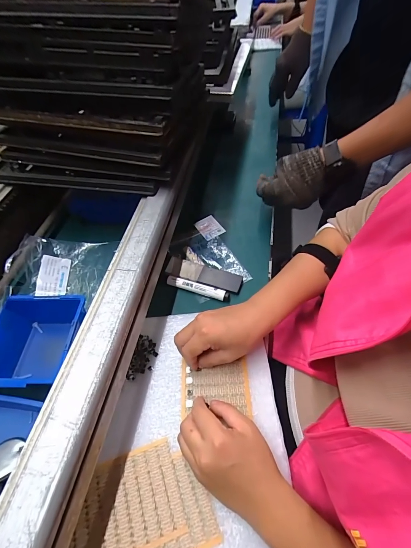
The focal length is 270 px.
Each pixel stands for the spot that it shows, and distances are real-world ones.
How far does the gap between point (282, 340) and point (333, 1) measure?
0.630 m

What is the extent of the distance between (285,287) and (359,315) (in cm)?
10.9

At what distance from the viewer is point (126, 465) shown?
0.303 meters

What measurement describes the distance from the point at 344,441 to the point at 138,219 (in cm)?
33.8

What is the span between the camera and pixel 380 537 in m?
0.178

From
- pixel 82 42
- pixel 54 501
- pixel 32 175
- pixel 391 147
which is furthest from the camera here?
pixel 32 175

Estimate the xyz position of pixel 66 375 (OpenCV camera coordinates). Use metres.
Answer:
(-0.135, 0.099, 0.262)

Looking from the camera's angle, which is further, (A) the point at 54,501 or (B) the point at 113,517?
(B) the point at 113,517

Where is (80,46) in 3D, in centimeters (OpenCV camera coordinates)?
(-15.2, -27.5, 32.7)

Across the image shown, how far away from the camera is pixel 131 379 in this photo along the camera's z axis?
0.357m

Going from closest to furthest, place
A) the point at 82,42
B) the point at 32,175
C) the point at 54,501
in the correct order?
the point at 54,501 → the point at 82,42 → the point at 32,175

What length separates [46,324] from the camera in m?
0.427

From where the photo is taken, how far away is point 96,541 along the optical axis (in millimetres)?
268

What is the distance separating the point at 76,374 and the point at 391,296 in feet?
0.961

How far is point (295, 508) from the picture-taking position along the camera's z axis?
0.243 meters

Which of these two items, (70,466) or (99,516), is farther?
(99,516)

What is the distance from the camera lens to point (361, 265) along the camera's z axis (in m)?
0.282

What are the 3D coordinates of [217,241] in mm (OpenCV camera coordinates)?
(23, -62, 511)

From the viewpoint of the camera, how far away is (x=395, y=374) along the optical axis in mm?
231

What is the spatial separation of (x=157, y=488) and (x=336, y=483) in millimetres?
189

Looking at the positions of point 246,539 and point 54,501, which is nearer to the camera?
point 54,501

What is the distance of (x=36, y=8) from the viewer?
0.311 m

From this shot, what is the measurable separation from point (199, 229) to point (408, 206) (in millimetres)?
352
